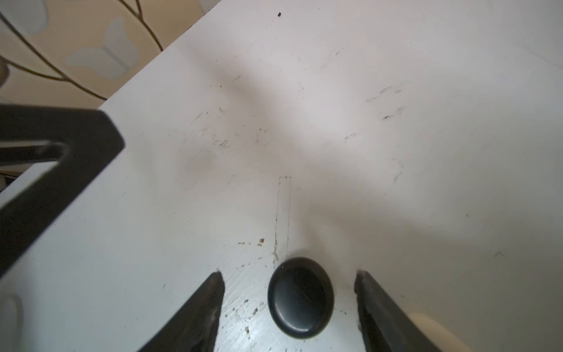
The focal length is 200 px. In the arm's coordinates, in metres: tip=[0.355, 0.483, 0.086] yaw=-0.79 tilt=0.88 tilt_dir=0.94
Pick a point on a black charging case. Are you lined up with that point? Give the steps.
Black charging case: pixel (300, 297)
Going straight down, the gripper lands at: (300, 274)
Offset right in the image ≈ 0.001 m
Offset up in the image ≈ -0.013 m
Image right, in the arm's axes = (cos(yaw), sin(yaw)) = (cos(-0.79), sin(-0.79)) = (0.704, -0.710)
Image up, in the arm's axes = (-sin(yaw), cos(yaw)) = (0.710, 0.704)
Move = offset right * image right + offset up * image up = 0.001 * (0.704, -0.710) + (-0.013) * (0.710, 0.704) = (-0.009, -0.010) m
New position = tip + move = (0.355, 0.483) + (-0.009, -0.010) = (0.346, 0.473) m
Distance to move = sqrt((-0.009)^2 + (-0.010)^2) = 0.013 m
Lined up (within 0.02 m)? 0.013 < 0.02, so yes
